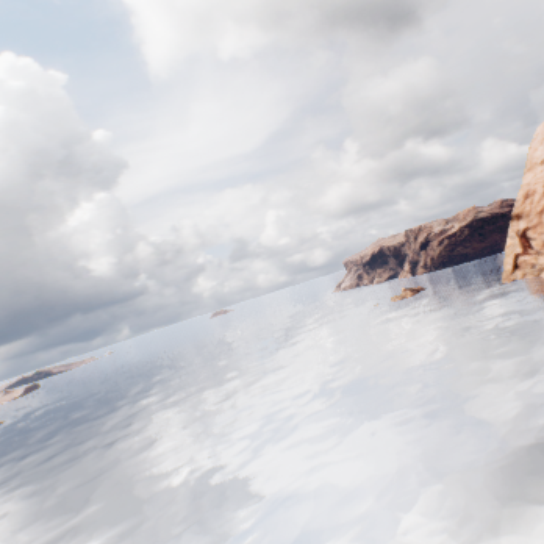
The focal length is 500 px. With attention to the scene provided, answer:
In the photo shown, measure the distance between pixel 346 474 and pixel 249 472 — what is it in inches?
378

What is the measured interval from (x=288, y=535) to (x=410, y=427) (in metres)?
12.9

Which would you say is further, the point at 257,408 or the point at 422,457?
the point at 257,408

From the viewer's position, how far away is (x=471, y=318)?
6704 centimetres

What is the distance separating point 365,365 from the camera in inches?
2435

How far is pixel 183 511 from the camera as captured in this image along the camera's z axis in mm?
37646

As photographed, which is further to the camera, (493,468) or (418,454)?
(418,454)

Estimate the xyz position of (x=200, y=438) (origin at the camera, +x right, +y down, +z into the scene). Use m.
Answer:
(-6.94, 17.07, 55.16)

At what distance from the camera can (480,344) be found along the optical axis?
52.4m

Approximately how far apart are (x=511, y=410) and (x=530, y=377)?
19.7 ft

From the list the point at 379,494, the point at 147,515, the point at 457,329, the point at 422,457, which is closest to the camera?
the point at 379,494

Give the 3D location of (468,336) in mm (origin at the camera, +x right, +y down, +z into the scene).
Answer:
(23273, 7534, 57255)

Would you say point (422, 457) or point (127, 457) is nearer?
point (422, 457)

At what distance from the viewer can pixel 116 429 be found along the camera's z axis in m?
76.5

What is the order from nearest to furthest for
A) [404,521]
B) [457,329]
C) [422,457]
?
1. [404,521]
2. [422,457]
3. [457,329]

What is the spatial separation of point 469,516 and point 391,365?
3354 cm

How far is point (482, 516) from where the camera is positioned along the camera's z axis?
23.6m

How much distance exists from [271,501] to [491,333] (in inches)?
1326

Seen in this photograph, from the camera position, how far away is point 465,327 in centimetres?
6289

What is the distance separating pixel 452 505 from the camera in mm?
25424

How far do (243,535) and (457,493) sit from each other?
12.7m

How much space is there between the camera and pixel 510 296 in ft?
238

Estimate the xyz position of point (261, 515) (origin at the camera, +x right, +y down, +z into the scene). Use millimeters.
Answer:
(-352, 14804, 32548)
